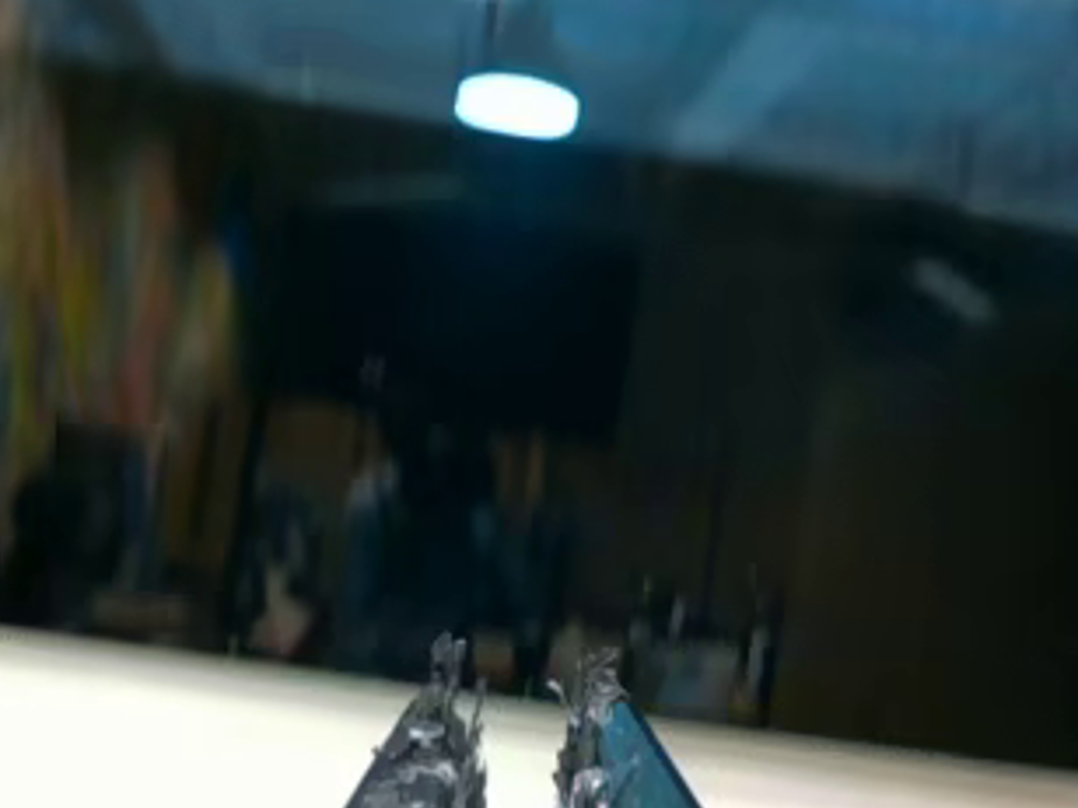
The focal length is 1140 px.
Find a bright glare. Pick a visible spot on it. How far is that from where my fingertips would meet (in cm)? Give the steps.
Where the fingertips would meet: pixel (491, 793), depth ≈ 9.5 cm
Bright glare: pixel (523, 106), depth ≈ 97.0 cm
Ahead = object depth − fingertip depth = 97.0 − 9.5 = 87.5 cm
Right of the fingertips ≈ 2.5 cm
Down from the fingertips ≈ -26.5 cm
Total distance = √(ahead² + right² + down²) = √(87.5² + 2.5² + (-26.5)²) = 91.5 cm
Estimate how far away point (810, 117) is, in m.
0.973
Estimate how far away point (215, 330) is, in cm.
93.2
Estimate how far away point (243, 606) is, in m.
0.900
